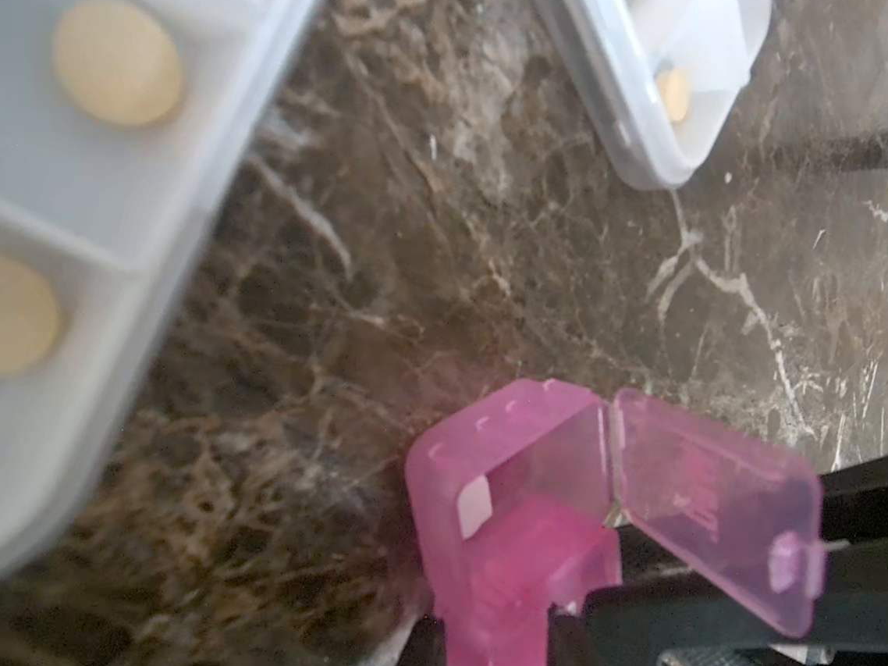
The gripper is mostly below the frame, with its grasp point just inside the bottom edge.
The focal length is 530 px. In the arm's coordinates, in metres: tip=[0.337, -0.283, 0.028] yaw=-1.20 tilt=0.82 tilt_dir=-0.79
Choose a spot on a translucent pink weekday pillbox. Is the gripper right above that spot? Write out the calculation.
Translucent pink weekday pillbox: pixel (522, 446)
Where the gripper would land: (492, 648)
Offset right in the picture: about 0.006 m
Offset up in the picture: about 0.034 m
Picture right, in the arm's axes = (cos(yaw), sin(yaw)) = (cos(-1.20), sin(-1.20)) = (0.362, -0.932)
Picture up, in the arm's axes = (-sin(yaw), cos(yaw)) = (0.932, 0.362)
Move = offset right * picture right + offset up * picture up = 0.006 * (0.362, -0.932) + 0.034 * (0.932, 0.362) = (0.034, 0.007) m
New position = tip + move = (0.337, -0.283) + (0.034, 0.007) = (0.371, -0.276) m
Distance to move = sqrt(0.034^2 + 0.007^2) = 0.035 m
Lined up (within 0.02 m)? 0.035 >= 0.02, so no
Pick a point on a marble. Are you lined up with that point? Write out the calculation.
Marble: pixel (433, 254)
Where the gripper would land: (492, 648)
Offset right in the picture: about 0.001 m
Offset up in the picture: about 0.065 m
Picture right, in the arm's axes = (cos(yaw), sin(yaw)) = (cos(-1.20), sin(-1.20)) = (0.362, -0.932)
Picture up, in the arm's axes = (-sin(yaw), cos(yaw)) = (0.932, 0.362)
Move = offset right * picture right + offset up * picture up = 0.001 * (0.362, -0.932) + 0.065 * (0.932, 0.362) = (0.061, 0.023) m
New position = tip + move = (0.337, -0.283) + (0.061, 0.023) = (0.398, -0.260) m
Distance to move = sqrt(0.061^2 + 0.023^2) = 0.065 m
Lined up (within 0.02 m)? 0.065 >= 0.02, so no
